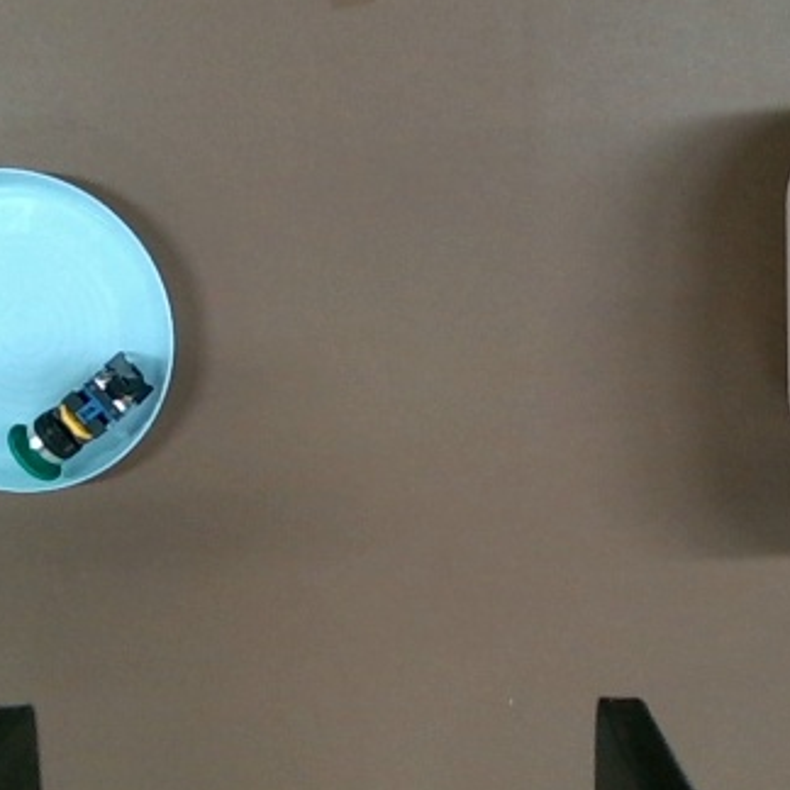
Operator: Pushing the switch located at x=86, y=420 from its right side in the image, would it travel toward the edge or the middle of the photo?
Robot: the edge
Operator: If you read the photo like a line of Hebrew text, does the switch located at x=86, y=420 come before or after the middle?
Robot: after
